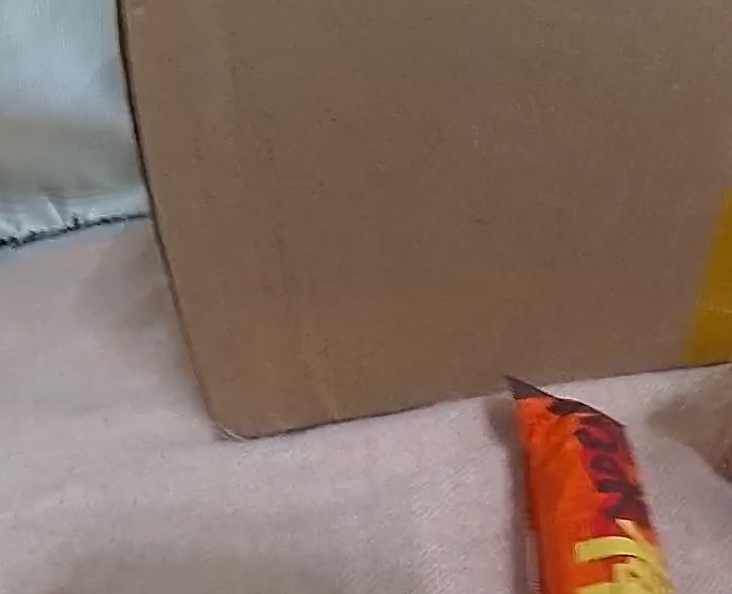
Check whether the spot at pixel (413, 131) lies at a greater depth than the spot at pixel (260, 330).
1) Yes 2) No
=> 2)
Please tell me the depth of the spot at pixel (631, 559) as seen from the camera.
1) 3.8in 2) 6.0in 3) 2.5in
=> 1)
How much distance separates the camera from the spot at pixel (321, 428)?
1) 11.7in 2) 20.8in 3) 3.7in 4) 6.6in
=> 4)
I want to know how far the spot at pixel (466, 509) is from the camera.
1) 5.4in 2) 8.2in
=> 1)
